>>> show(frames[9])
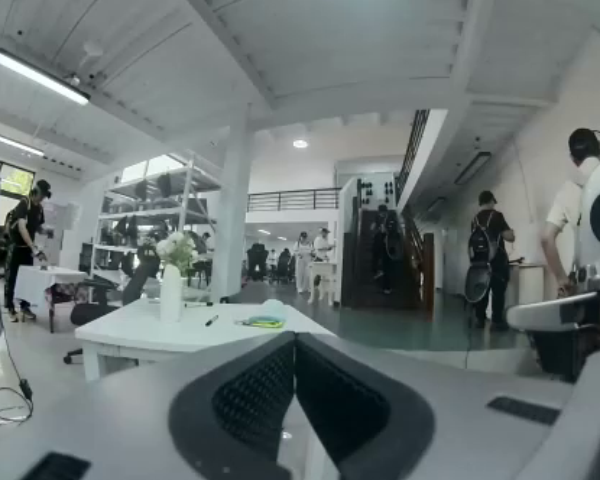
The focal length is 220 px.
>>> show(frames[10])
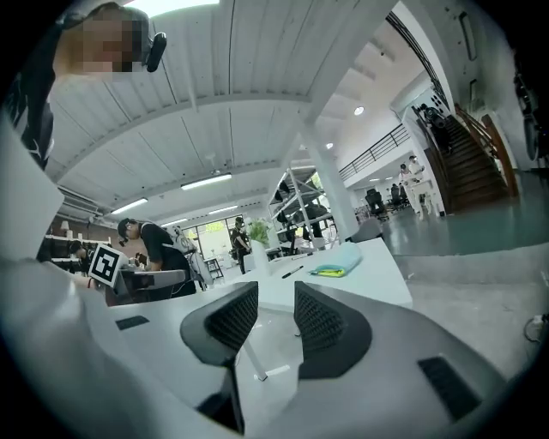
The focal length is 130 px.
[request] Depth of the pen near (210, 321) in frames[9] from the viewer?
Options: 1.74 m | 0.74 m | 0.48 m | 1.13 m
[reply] 0.74 m
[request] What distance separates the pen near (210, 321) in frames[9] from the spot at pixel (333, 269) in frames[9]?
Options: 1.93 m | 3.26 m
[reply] 3.26 m
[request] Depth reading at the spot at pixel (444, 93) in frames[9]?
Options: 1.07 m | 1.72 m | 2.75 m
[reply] 1.72 m
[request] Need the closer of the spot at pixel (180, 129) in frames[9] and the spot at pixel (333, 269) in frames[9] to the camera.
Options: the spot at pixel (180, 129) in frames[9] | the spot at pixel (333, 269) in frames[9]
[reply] the spot at pixel (180, 129) in frames[9]
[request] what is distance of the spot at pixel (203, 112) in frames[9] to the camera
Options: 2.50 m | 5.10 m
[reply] 2.50 m
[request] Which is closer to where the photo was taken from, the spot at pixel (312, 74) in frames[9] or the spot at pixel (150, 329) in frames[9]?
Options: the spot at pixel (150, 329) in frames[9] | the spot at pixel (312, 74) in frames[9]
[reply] the spot at pixel (150, 329) in frames[9]
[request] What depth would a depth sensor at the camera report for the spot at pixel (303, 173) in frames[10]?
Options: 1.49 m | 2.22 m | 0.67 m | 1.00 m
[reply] 2.22 m
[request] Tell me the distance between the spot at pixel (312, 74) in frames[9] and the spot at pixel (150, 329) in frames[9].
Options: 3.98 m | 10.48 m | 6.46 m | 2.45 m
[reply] 2.45 m
